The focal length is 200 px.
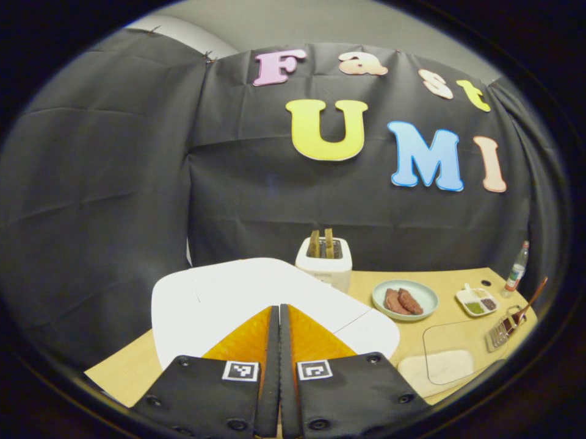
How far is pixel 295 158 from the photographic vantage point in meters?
0.740

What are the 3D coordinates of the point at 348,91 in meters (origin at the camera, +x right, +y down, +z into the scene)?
(0.264, -0.649, 0.669)

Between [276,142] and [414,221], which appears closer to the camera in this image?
[414,221]

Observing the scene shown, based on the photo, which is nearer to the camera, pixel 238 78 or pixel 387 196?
pixel 387 196

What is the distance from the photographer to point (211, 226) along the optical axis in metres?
0.845

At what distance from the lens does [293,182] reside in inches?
29.61

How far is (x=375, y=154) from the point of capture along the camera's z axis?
0.676 metres

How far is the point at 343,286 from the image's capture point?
0.450 meters

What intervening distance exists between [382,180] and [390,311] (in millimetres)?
518

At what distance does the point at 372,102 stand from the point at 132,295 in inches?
54.11

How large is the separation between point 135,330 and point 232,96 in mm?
1371

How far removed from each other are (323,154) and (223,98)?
666mm

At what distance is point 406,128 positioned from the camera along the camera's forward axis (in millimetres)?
627

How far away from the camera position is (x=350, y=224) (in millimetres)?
719

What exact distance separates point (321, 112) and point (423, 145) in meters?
0.458

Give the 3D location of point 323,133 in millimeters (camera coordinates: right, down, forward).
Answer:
(132, -398, 718)

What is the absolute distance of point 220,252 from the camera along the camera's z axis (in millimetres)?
849

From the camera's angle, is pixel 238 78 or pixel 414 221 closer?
pixel 414 221

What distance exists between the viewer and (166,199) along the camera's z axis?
747 millimetres

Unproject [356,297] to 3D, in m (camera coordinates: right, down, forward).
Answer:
(0.206, 0.277, 0.546)

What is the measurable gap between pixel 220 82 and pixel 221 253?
43.24 inches
